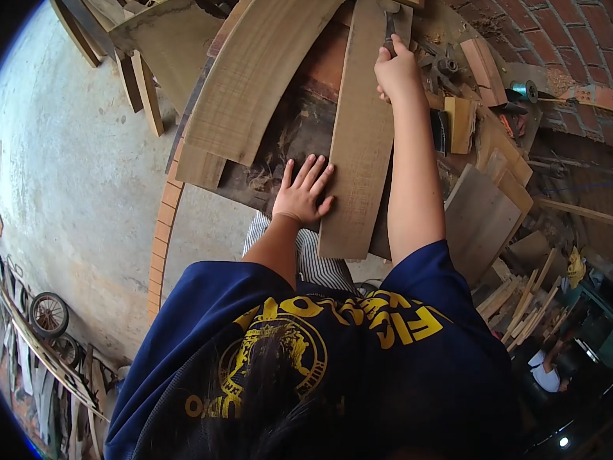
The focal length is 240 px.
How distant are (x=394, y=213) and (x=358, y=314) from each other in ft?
0.53

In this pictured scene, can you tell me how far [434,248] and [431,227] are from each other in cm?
2.8

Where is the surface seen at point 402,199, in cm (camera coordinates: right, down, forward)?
(12.9, -4.1, 30.3)

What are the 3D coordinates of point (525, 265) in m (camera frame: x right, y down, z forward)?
(1.575, 0.264, 1.186)

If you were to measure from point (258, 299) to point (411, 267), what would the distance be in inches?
7.84

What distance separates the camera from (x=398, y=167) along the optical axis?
30.1 cm

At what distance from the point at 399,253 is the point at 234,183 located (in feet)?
1.17

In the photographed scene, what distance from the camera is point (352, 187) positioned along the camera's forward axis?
49.4 cm

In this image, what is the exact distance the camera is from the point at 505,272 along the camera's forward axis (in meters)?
1.16

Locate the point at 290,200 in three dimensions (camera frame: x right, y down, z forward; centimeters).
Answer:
(-3.2, -5.9, 48.1)

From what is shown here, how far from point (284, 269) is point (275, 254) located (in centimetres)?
2.4

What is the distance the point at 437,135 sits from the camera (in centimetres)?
45.3

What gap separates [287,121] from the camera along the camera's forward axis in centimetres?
44.3

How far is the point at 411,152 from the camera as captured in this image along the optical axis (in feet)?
0.90

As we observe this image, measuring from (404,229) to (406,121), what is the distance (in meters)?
0.15

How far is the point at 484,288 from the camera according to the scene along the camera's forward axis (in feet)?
5.95

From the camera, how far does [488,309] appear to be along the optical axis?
3.686 feet

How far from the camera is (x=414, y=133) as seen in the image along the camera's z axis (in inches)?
10.48
